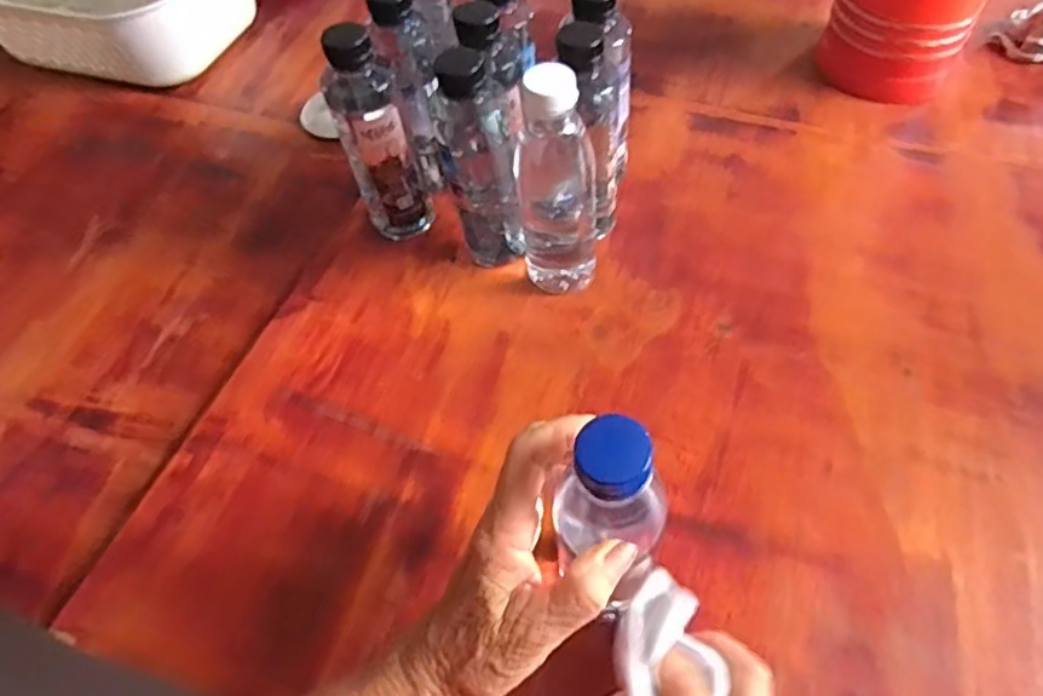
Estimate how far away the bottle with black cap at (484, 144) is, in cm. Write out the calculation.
Endpoints: (460, 46), (500, 266)
Real size ≈ 16.2 cm
Apparent size = √((500 - 460)² + (266 - 46)²) = 224 px
Focal length ≈ 690 px
Depth = focal length · real size / apparent size = 690 · 16.2 / 224 = 49.9 cm
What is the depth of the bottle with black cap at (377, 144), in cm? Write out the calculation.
Endpoints: (335, 24), (410, 238)
Real size ≈ 17.5 cm
Apparent size = √((410 - 335)² + (238 - 24)²) = 227 px
Depth = focal length · real size / apparent size = 690 · 17.5 / 227 = 53.2 cm
